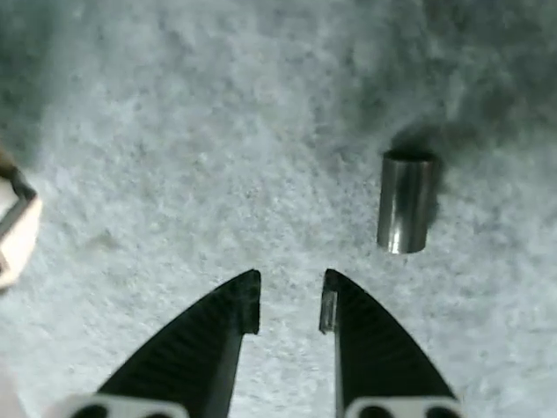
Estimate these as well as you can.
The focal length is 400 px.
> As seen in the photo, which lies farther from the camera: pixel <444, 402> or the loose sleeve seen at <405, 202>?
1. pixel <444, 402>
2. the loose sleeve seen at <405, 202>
2. the loose sleeve seen at <405, 202>
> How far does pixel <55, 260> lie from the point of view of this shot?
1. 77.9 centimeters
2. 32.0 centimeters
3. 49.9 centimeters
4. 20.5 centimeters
4. 20.5 centimeters
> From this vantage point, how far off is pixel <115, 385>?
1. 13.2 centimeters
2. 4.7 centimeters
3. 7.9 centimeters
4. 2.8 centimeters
3. 7.9 centimeters
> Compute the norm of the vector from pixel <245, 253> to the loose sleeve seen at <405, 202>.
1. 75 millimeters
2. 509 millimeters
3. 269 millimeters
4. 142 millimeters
1. 75 millimeters
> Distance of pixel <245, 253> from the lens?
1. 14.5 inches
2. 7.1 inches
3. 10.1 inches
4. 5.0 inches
2. 7.1 inches
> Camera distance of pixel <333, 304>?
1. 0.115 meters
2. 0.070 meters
1. 0.115 meters
